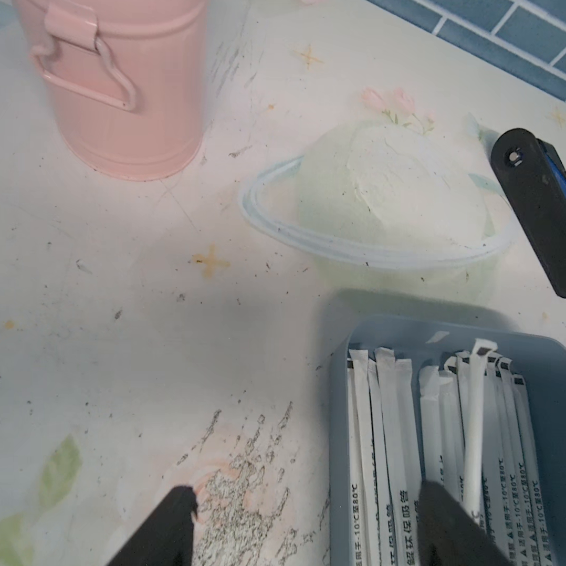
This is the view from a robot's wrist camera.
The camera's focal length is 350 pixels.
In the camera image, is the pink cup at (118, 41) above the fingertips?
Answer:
Yes.
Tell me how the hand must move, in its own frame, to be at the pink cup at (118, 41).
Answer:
Left: 0.080 metres, then up: 0.108 metres, then forward: 0.119 metres.
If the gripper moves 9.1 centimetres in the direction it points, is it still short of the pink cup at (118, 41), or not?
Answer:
Yes.
